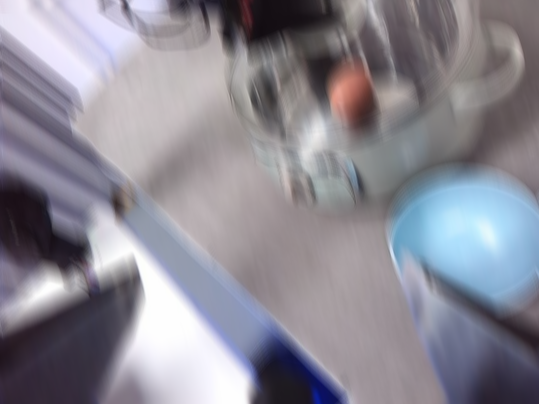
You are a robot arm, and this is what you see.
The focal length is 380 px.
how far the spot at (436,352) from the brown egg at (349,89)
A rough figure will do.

329 millimeters

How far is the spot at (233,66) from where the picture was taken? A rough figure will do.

425 millimeters

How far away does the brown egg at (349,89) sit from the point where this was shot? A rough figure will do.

398 millimeters

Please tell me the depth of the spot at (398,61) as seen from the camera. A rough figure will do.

443 millimeters

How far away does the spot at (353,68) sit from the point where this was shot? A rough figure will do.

408 millimeters

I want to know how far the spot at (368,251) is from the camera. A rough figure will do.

400 millimeters

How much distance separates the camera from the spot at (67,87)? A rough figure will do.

1369 millimeters

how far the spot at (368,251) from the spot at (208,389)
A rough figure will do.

224 millimeters

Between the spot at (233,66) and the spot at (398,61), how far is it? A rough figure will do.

191 millimeters

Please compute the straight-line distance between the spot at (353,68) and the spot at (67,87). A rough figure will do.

1299 millimeters

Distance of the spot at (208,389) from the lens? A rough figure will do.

404 millimeters

